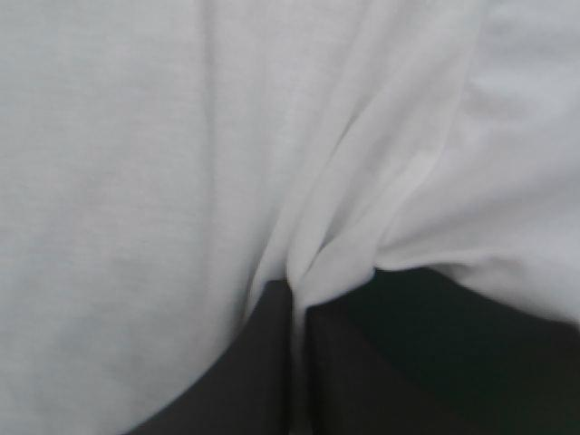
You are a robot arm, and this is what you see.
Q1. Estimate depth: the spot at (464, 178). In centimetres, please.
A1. Approx. 11.1 cm.

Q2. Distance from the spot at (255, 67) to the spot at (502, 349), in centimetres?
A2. Approx. 9.6 cm.

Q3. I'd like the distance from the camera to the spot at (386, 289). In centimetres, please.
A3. Approx. 11.7 cm.

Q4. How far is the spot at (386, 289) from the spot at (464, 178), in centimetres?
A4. Approx. 3.4 cm.

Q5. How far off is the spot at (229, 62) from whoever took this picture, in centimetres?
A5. Approx. 12.0 cm.

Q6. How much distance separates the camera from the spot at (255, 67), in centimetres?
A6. Approx. 11.9 cm.

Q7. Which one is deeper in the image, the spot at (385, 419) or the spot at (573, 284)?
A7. The spot at (573, 284).

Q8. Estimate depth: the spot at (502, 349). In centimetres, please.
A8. Approx. 11.2 cm.

